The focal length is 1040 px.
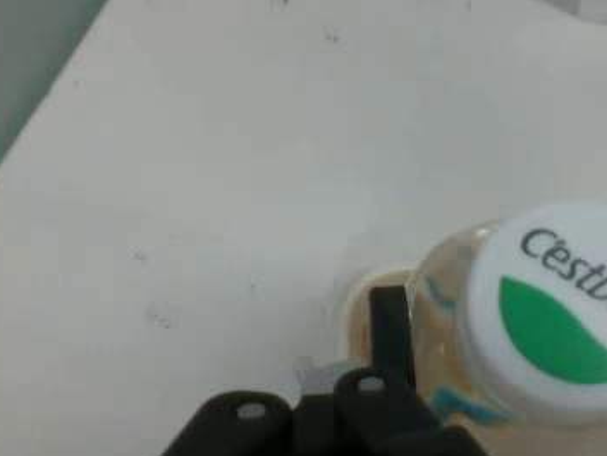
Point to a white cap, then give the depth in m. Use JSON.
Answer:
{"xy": [576, 310], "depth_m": 0.163}

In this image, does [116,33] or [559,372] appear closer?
[559,372]

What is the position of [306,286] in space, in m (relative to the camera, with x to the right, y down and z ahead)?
(0.001, 0.021, 0.375)

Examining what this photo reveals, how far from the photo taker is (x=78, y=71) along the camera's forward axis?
0.425 m

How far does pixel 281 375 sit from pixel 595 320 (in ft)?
0.688

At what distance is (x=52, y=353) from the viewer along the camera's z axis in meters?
0.376

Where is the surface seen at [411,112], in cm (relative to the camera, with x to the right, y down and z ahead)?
(4.2, -4.4, 39.8)

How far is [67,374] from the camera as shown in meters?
0.372

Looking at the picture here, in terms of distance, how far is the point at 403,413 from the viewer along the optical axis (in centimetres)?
13.5

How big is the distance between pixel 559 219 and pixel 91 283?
0.247 m

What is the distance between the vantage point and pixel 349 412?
0.452ft

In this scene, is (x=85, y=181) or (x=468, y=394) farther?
(x=85, y=181)

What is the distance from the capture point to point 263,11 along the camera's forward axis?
0.425 meters

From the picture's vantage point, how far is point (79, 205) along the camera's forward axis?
0.399 meters

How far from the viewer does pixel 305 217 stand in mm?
386

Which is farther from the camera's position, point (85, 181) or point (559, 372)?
point (85, 181)
